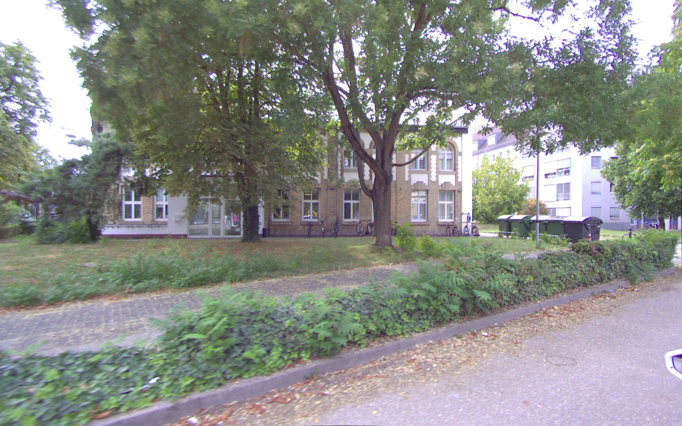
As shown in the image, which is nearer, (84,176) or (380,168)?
(380,168)

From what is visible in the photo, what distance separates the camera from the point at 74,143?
16525 millimetres

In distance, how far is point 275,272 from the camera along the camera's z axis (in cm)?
759

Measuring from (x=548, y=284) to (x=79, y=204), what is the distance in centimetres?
1868

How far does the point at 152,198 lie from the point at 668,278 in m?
25.5

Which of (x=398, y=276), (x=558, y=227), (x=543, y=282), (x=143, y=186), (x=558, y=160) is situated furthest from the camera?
(x=558, y=160)

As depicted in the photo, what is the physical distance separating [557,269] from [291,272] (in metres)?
5.13

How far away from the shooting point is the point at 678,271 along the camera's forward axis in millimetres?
8986

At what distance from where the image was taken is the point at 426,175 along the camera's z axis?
84.4ft

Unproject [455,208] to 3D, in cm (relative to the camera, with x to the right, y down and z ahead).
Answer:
(833, -47, 2599)

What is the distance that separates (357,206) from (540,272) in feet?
63.8

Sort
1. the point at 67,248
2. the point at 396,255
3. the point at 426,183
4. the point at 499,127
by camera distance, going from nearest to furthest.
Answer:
1. the point at 499,127
2. the point at 396,255
3. the point at 67,248
4. the point at 426,183

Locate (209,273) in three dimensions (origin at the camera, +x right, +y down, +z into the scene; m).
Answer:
(-2.69, 1.11, 7.02)

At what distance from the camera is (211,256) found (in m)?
8.76

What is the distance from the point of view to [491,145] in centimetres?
6015

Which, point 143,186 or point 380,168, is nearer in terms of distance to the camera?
point 380,168

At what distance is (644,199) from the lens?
28427 mm

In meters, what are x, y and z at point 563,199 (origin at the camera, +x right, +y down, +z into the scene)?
(28.93, -2.07, 45.95)

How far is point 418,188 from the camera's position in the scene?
26.3m

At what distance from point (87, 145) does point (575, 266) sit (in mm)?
18877

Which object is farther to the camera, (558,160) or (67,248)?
(558,160)

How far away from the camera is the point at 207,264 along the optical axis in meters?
7.41

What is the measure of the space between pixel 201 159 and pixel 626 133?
1157 centimetres
